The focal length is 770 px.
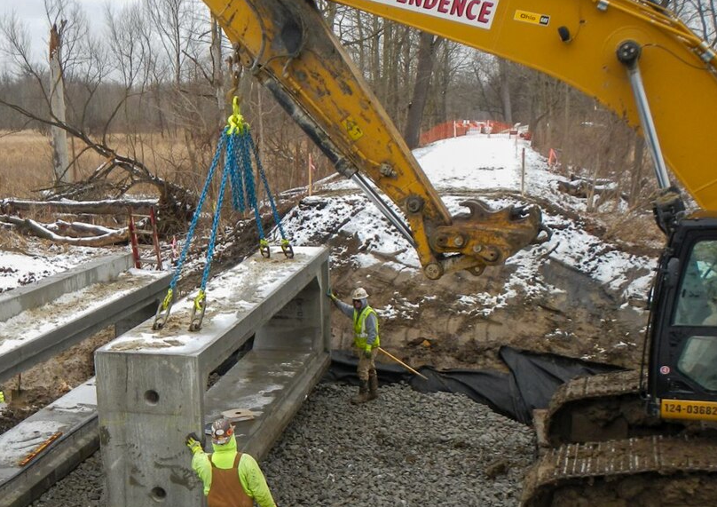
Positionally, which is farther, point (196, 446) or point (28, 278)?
point (28, 278)

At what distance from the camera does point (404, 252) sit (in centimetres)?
1181

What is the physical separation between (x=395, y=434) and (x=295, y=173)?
1230cm

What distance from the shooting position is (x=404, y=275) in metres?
11.3

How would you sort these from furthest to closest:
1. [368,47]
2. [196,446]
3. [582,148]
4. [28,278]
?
[368,47], [582,148], [28,278], [196,446]

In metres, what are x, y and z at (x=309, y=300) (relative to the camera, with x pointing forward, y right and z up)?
(9.54, -0.62, -0.59)

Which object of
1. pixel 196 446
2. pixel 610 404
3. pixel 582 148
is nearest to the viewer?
pixel 196 446

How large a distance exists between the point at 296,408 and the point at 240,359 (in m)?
1.84

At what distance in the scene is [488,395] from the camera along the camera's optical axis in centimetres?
880

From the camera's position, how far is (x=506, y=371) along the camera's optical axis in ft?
30.7

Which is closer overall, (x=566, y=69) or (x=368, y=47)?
(x=566, y=69)

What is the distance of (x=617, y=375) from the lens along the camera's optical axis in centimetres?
727

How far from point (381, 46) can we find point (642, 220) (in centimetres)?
2185

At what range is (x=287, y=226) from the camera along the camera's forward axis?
13.3m

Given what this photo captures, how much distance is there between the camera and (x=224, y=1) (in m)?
6.02

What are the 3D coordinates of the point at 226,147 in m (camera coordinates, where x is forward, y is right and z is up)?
(6.15, -1.07, 0.86)

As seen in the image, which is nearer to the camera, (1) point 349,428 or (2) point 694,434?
(2) point 694,434

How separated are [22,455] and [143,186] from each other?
16.5m

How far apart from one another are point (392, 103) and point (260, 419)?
87.7 feet

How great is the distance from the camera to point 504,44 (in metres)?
5.46

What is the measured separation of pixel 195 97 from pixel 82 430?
1254 centimetres

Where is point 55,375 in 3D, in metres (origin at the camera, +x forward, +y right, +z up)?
(10.03, -4.05, -1.63)

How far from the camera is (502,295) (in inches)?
421
